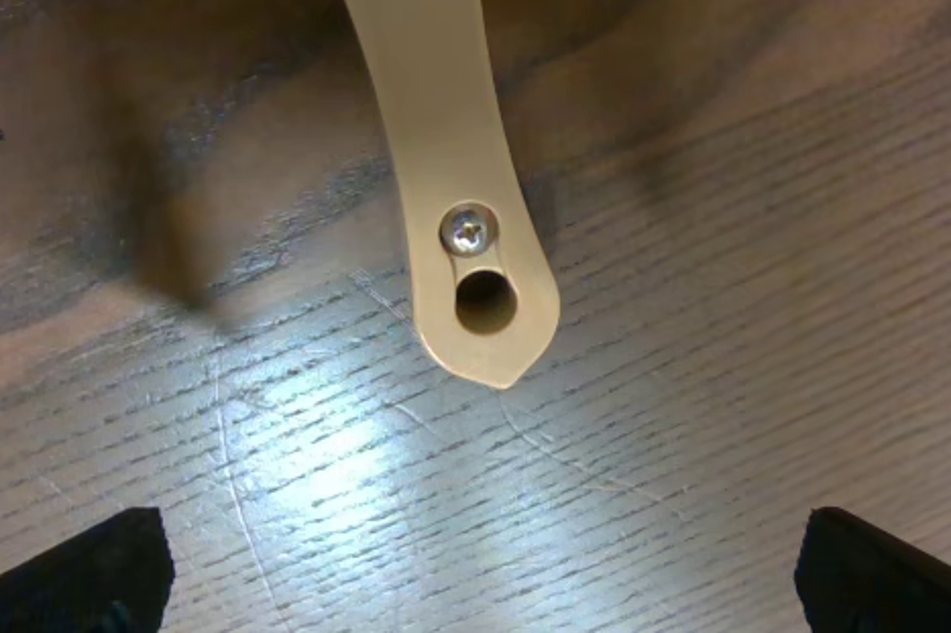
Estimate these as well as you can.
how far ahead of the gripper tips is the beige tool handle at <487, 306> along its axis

approximately 3.3 centimeters

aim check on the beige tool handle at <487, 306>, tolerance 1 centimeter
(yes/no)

no

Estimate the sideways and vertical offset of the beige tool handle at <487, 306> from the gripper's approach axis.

right by 0.1 centimeters, up by 2.6 centimeters

